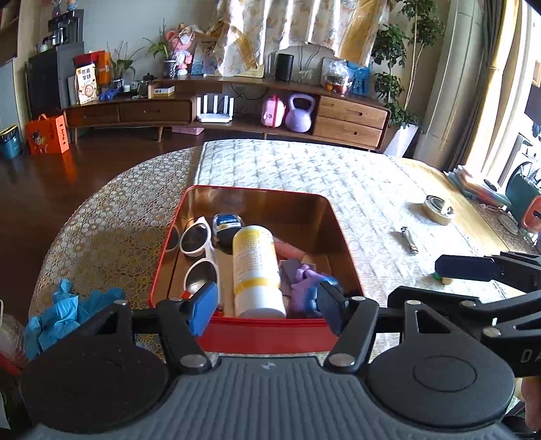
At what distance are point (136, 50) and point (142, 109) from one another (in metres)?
0.60

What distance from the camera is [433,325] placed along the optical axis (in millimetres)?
70

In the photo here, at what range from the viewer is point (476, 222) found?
0.47 metres

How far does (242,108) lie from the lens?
1.81m

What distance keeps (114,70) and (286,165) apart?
201.3cm

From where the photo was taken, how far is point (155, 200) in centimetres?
38.5

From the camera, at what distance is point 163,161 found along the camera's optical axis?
0.49m

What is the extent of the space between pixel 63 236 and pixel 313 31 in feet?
5.97

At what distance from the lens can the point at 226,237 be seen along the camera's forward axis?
30.9 cm

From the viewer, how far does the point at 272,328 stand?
0.606ft

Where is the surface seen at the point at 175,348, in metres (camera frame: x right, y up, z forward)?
(-0.025, -0.034, 0.061)

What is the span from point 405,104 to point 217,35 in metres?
1.46

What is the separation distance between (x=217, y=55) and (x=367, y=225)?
5.539 ft

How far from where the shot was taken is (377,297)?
0.28m

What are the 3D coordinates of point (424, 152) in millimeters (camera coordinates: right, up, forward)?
(1238, 581, 1668)

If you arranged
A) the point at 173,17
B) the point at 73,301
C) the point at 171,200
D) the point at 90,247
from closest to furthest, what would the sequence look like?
the point at 73,301 < the point at 90,247 < the point at 171,200 < the point at 173,17

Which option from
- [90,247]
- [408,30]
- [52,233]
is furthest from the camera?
[408,30]

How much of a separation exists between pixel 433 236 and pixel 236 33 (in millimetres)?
1697

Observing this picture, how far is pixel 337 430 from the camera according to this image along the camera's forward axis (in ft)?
0.12

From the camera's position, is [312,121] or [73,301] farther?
[312,121]

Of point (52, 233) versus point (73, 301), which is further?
point (52, 233)

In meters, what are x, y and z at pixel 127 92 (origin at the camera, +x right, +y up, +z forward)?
(-1.086, 1.030, 1.545)

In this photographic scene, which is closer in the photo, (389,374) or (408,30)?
(389,374)
